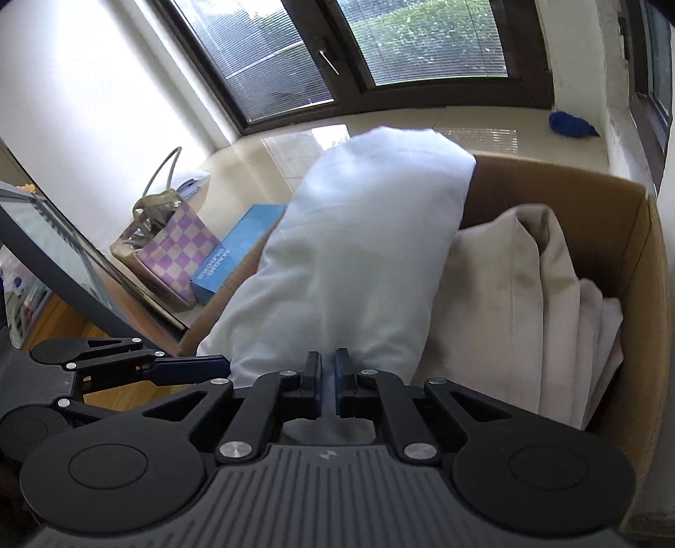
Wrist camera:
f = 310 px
Distance from pixel (x=517, y=148) to pixel (x=467, y=283) in metres? roughly 0.585 m
How much distance lies between pixel (x=267, y=480) and pixel (x=328, y=504), point to point in metres? roughly 0.013 m
How far is pixel (x=568, y=370) from where the picture was taken in metres? roughly 0.108 m
Depth reading at pixel (x=467, y=283) in metres? roughly 0.153 m
